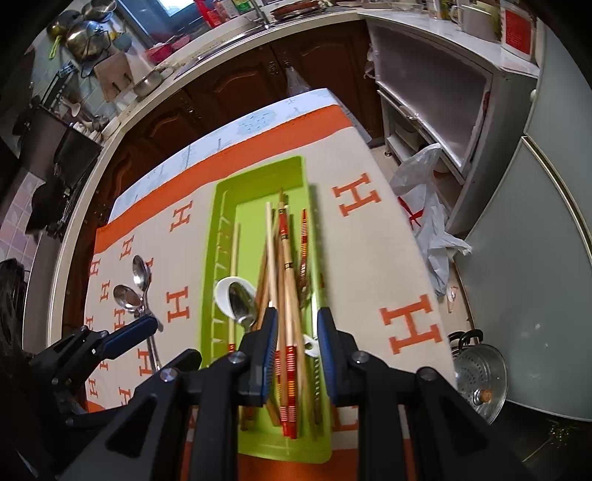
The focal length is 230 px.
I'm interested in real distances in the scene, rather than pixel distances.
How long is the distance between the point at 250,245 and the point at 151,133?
915mm

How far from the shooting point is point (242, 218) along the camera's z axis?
11.27 inches

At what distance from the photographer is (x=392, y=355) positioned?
0.172 m

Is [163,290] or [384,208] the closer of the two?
[384,208]

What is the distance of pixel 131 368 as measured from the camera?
0.259m

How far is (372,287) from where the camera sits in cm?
20.2

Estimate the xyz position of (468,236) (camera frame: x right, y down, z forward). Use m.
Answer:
(0.533, -0.056, 0.560)

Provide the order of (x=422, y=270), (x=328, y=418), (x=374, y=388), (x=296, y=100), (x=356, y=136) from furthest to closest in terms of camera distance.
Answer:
(x=296, y=100) > (x=356, y=136) > (x=422, y=270) > (x=328, y=418) > (x=374, y=388)

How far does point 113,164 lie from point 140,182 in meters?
0.368

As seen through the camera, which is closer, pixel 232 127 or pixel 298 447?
pixel 298 447

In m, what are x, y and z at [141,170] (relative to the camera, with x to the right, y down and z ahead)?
(-0.697, -0.374, 0.785)

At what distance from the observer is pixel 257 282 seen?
0.242 meters

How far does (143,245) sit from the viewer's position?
355mm

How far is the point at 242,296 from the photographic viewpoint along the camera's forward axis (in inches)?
8.19

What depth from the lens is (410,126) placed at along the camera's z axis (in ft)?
2.362

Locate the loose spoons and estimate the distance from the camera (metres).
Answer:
(129,298), 0.284 metres

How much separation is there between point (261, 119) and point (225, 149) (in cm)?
9.9

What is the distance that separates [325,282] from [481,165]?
504 mm
